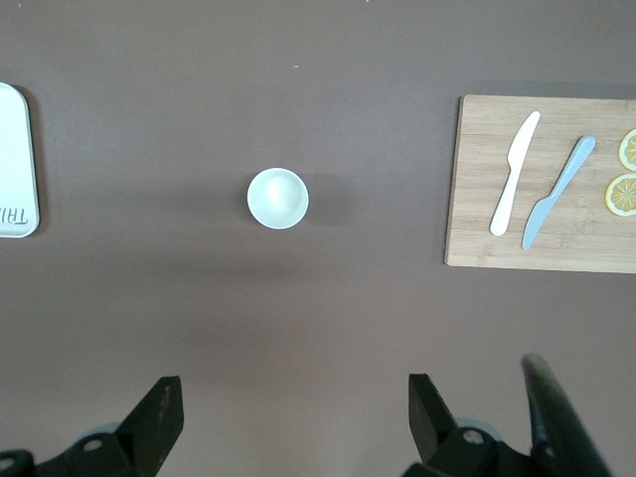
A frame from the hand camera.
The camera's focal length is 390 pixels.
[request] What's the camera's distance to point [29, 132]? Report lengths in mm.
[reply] 549
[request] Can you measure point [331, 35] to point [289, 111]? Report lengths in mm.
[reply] 114
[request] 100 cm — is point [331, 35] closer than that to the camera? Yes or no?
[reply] yes
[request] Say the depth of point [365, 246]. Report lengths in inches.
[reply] 22.4
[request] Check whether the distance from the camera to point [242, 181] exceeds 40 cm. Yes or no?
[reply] yes
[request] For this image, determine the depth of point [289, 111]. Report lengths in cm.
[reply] 53.5
